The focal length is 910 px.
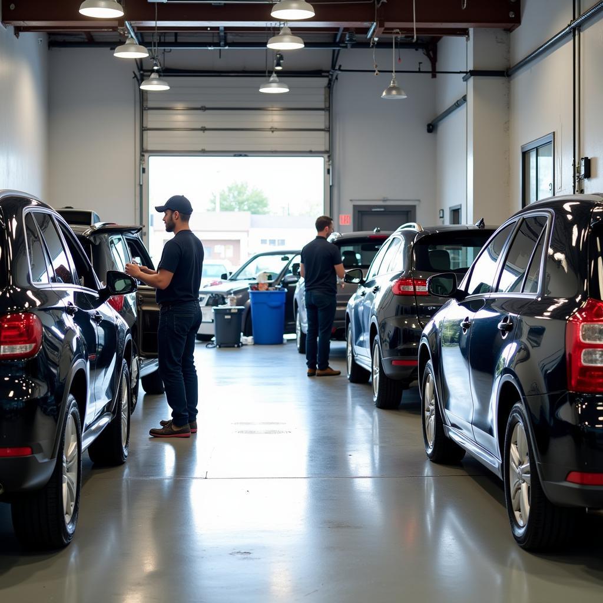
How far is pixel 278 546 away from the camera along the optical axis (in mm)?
4285

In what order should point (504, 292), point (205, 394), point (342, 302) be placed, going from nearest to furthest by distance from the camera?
point (504, 292) < point (205, 394) < point (342, 302)

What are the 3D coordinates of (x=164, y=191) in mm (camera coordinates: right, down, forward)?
(-3328, -2669, 22109)

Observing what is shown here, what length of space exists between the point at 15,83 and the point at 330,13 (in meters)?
6.43

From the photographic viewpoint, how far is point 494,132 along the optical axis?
17391mm

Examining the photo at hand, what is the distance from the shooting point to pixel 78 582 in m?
3.76

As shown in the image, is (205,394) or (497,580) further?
(205,394)

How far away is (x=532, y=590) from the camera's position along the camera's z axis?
367 cm

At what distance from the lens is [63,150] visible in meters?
21.4

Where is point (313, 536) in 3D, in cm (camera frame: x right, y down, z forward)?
(6, 115, 446)

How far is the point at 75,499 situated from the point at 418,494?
2.03m

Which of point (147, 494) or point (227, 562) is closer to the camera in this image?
point (227, 562)

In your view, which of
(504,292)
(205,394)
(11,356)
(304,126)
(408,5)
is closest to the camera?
(11,356)

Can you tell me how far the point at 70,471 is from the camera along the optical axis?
168 inches

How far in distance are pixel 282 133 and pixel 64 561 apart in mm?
18517

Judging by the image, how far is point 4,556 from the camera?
4109 millimetres

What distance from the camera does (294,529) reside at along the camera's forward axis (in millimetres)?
4586

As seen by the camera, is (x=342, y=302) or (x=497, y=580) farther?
(x=342, y=302)

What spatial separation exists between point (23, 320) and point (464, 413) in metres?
2.57

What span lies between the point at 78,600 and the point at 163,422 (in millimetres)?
3737

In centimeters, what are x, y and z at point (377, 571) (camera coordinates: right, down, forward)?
(33, 116, 392)

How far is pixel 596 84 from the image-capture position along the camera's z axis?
1244 cm

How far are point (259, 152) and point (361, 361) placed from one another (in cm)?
1285
